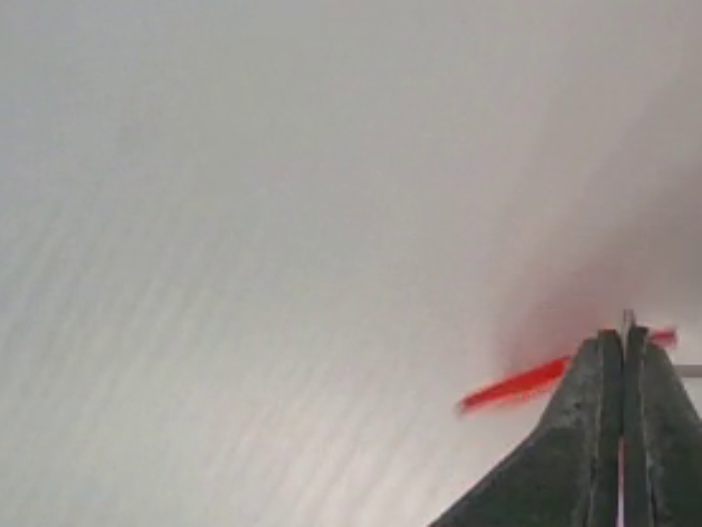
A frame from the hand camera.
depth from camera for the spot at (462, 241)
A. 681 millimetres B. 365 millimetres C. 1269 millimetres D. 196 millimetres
D.
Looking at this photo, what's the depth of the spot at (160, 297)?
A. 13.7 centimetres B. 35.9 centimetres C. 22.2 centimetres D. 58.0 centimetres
C.
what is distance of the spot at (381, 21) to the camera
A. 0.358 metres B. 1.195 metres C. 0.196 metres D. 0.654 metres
C.
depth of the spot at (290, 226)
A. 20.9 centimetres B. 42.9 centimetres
A.
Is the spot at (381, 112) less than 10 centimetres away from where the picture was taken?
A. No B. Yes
A.
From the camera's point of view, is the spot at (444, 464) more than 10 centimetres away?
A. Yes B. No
A.
